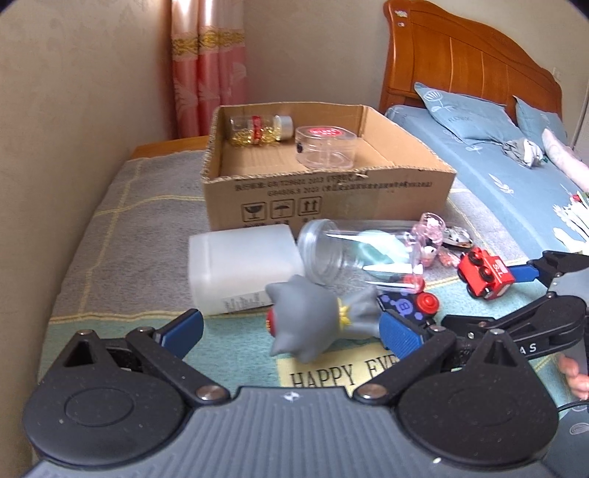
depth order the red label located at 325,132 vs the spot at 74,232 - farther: the red label located at 325,132
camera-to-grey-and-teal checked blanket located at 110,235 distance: 260 mm
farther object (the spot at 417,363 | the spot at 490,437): the spot at 417,363
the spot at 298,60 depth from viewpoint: 1137 mm
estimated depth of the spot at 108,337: 180 mm
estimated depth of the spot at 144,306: 206 mm
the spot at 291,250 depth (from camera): 206 mm
